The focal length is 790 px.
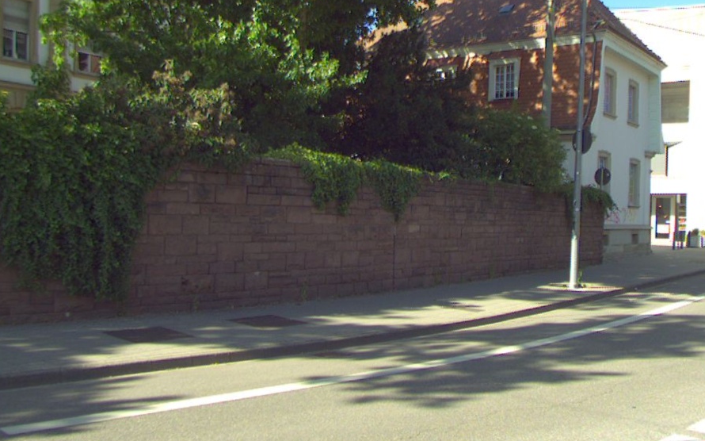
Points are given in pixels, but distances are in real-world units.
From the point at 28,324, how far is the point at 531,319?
308 inches

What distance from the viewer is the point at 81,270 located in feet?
34.7

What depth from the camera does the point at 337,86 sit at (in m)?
18.1

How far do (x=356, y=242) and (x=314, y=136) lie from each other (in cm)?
301

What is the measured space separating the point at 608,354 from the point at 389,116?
11.5 metres

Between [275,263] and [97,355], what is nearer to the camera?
[97,355]

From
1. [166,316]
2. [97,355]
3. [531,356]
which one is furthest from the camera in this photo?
[166,316]

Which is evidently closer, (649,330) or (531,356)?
(531,356)

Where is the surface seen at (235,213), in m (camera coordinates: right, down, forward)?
(-1.89, -0.11, 12.65)

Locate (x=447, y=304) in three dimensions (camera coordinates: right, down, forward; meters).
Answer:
(1.68, 1.44, 13.88)

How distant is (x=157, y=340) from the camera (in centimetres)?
952

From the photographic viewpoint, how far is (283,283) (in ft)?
44.3

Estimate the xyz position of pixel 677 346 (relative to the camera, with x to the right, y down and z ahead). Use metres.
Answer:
(4.25, 1.58, 10.33)

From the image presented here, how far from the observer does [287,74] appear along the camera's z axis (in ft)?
54.3

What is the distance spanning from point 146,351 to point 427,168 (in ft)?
39.8

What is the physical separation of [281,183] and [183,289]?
253cm

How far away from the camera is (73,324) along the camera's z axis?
10186 mm

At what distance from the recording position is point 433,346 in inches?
404

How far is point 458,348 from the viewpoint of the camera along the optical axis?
10.0 metres

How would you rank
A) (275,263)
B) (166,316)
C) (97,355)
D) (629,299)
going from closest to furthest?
(97,355) → (166,316) → (275,263) → (629,299)

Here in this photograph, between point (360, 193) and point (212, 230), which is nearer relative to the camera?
point (212, 230)

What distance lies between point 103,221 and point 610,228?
75.4 ft

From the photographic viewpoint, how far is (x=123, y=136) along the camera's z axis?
1103cm
